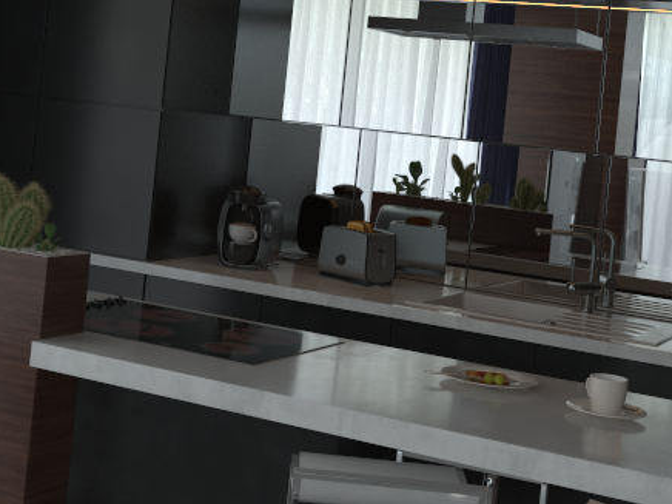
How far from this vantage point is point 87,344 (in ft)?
11.0

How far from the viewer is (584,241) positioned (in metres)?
4.99

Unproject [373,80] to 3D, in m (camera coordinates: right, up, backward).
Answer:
(0.14, 0.64, -5.11)

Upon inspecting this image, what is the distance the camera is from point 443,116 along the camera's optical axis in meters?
4.99

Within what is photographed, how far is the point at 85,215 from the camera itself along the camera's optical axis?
5.14 m

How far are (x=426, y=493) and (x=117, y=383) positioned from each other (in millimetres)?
889

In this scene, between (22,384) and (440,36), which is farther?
(440,36)

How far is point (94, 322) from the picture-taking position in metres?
3.65

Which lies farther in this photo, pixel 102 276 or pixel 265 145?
pixel 265 145

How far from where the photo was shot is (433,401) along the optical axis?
3.13 metres

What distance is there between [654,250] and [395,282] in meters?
0.95

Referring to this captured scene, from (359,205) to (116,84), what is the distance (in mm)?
1071

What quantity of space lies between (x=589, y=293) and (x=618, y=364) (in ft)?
1.92

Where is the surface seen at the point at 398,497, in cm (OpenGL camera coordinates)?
(12, -46, -268)

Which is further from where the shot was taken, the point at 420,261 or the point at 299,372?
the point at 420,261

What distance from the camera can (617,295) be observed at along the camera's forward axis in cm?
496

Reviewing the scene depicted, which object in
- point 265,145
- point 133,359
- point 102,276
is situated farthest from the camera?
point 265,145

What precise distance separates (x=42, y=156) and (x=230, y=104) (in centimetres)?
77

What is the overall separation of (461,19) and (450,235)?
0.83 meters

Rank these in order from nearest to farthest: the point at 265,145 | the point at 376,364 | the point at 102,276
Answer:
the point at 376,364
the point at 102,276
the point at 265,145

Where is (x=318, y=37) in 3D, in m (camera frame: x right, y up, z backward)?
(-0.07, 0.82, -5.20)

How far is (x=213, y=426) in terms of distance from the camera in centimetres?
336

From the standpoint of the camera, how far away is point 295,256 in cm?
552
